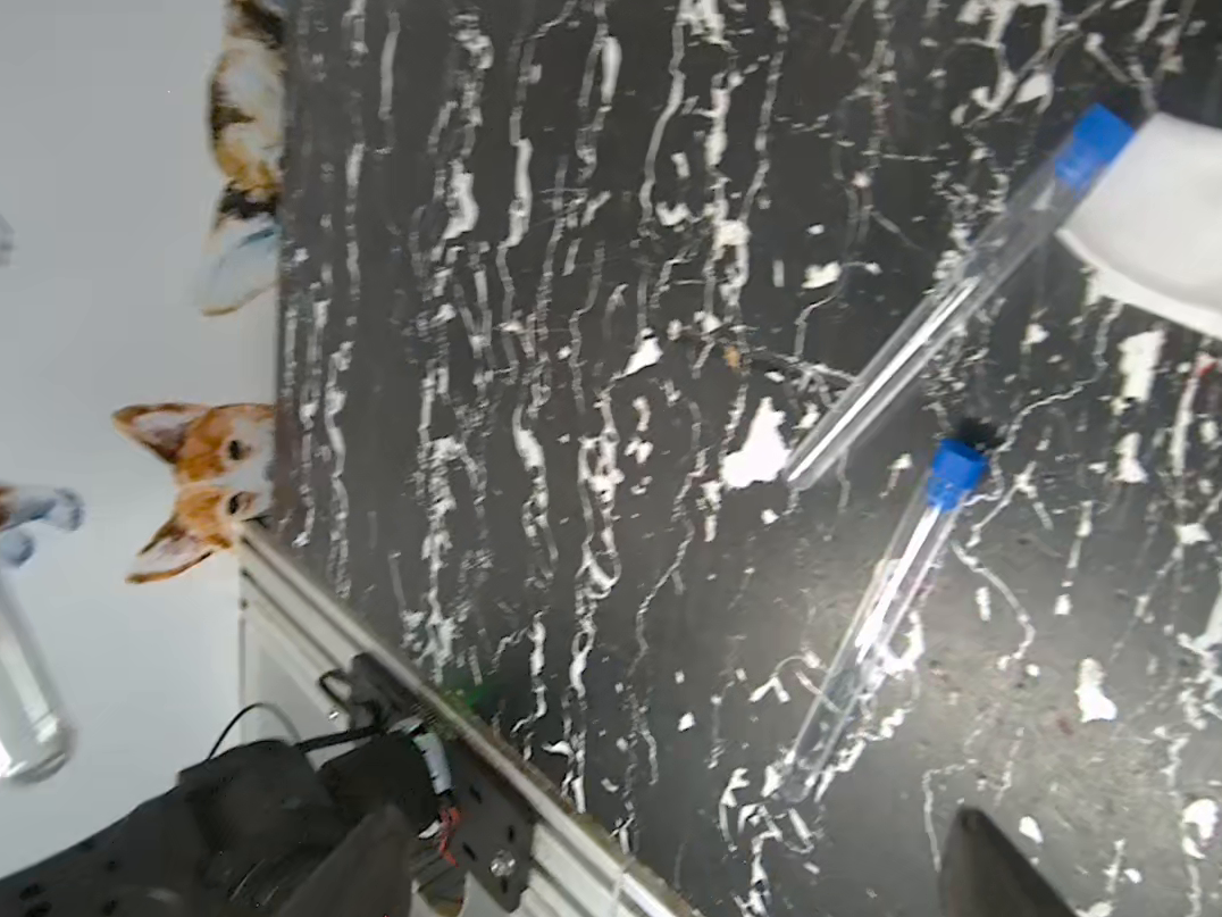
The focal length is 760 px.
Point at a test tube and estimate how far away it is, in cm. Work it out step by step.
Location: (1062, 180)
Opposite edges: (789, 485), (1118, 118)
Apparent span = √((1118 − 789)² + (485 − 118)²) = 493 px
Actual span ≈ 16.3 cm
Depth = focal length × actual span ÷ apparent span = 760 × 16.3 ÷ 493 = 25.1 cm
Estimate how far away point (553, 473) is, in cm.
41.1
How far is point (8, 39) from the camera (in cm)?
48.1
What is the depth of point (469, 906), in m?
0.500
